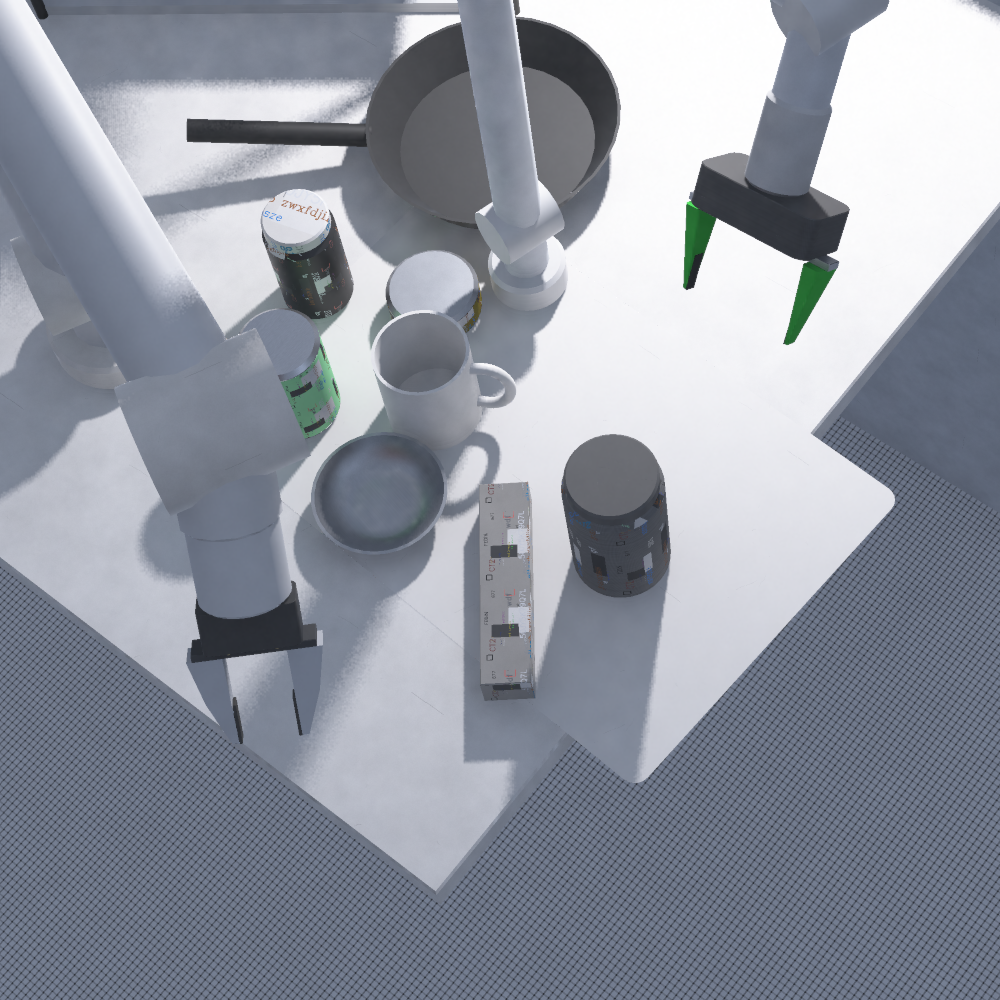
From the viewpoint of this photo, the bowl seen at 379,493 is 191 centimetres away.
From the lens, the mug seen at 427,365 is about 195 centimetres away.
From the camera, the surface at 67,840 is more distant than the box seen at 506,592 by 100 centimetres.
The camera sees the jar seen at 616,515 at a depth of 171 centimetres.
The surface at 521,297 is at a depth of 196 centimetres.
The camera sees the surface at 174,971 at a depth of 272 centimetres.
